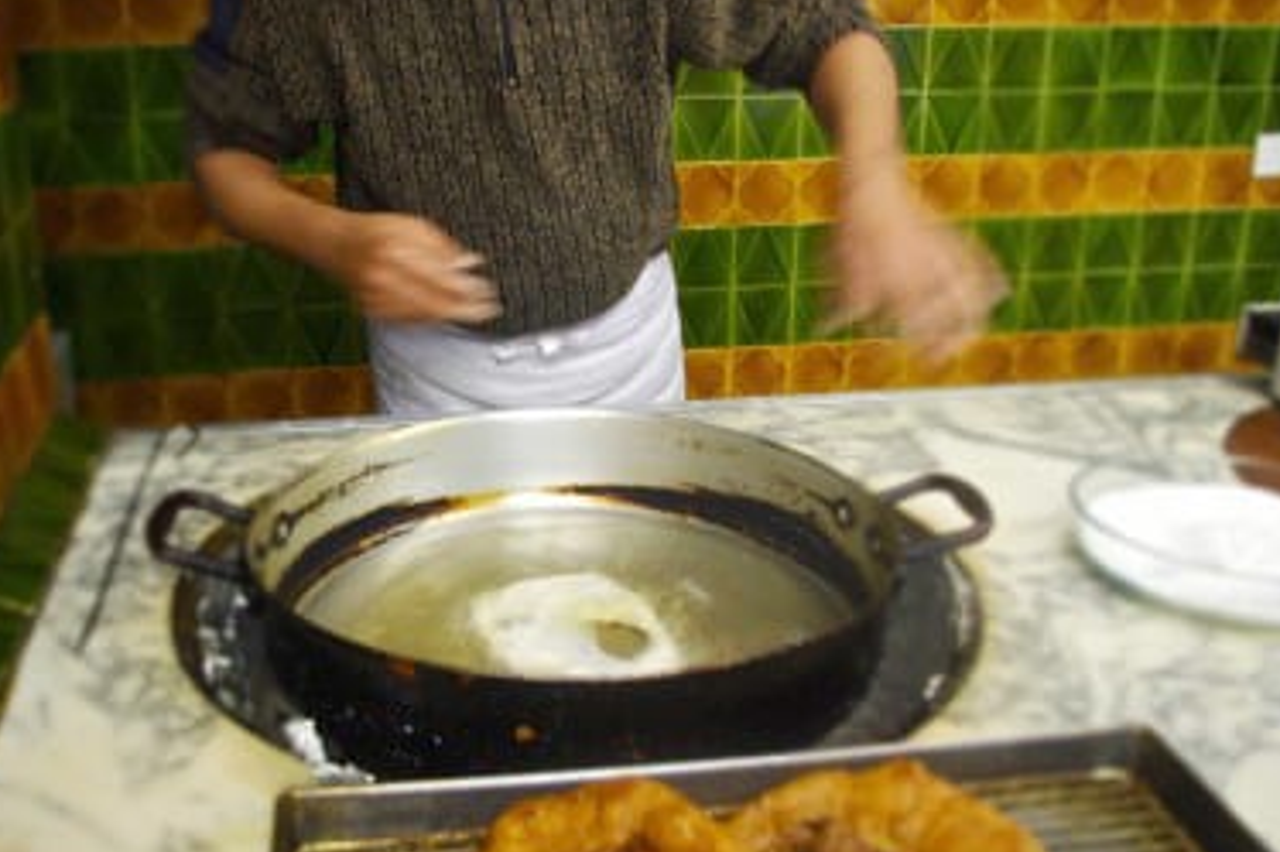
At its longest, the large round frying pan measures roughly 2 feet.
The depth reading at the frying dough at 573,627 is 5 feet.
